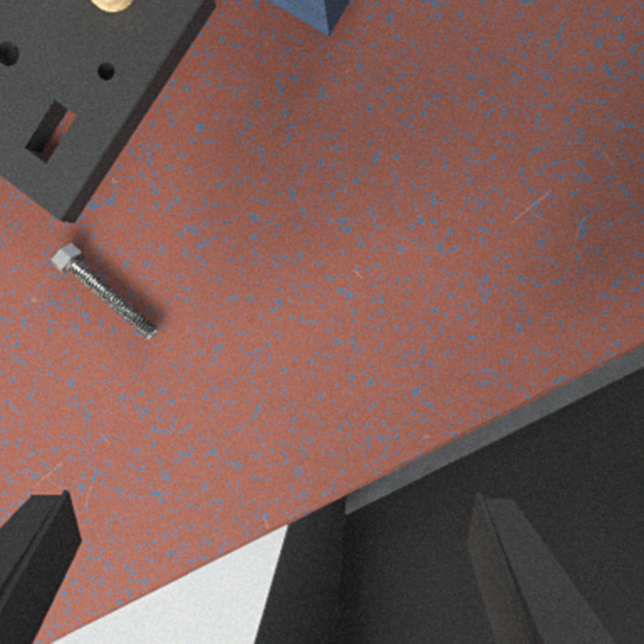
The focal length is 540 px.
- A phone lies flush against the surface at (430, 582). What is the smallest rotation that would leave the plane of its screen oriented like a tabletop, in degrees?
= 90
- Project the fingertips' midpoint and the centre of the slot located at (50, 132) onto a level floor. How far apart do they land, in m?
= 0.138
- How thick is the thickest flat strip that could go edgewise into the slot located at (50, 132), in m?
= 0.010
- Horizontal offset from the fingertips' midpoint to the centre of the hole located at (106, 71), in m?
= 0.143
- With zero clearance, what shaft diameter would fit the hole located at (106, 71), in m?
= 0.006
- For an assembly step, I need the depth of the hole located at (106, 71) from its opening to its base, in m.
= 0.006
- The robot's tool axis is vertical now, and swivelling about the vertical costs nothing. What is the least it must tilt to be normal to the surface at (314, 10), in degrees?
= 90
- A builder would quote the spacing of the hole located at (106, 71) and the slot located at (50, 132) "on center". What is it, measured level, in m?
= 0.029
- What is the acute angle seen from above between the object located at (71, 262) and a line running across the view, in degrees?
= 41
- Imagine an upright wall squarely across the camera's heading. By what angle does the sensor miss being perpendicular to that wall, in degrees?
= 8
